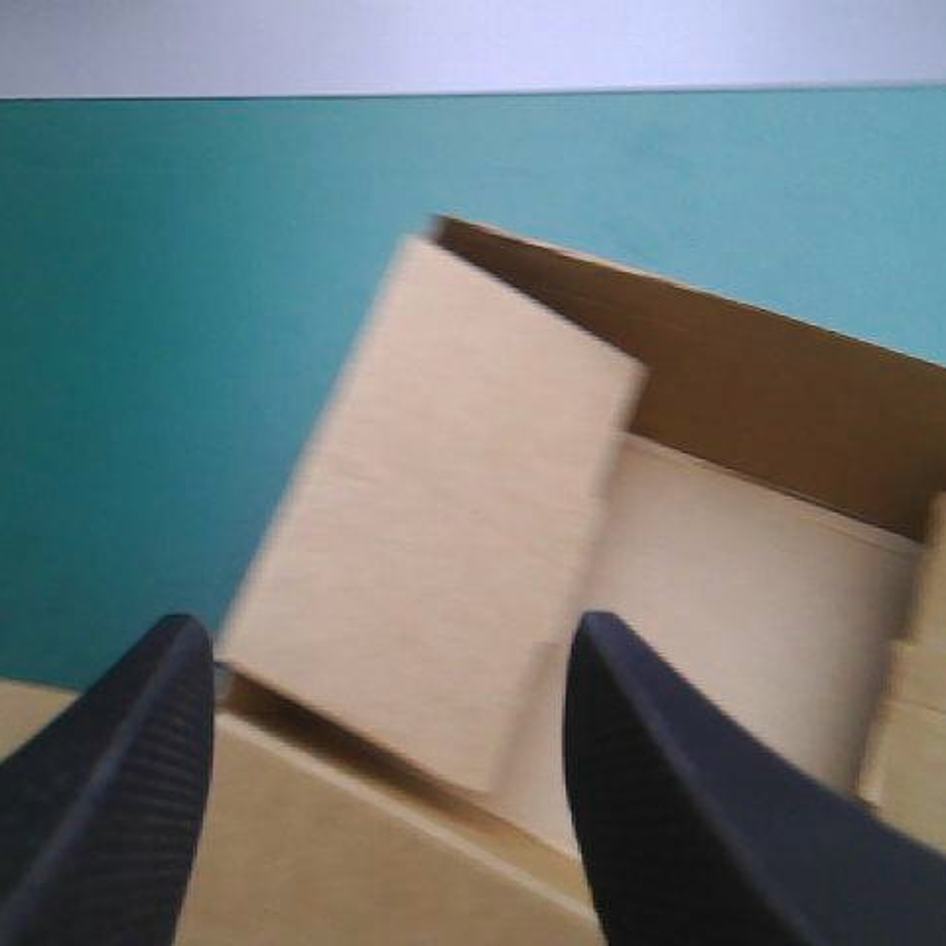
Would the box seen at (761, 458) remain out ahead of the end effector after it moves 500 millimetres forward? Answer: no
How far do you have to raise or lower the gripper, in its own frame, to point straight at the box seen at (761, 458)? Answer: down 85 millimetres
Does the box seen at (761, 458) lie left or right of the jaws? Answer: right
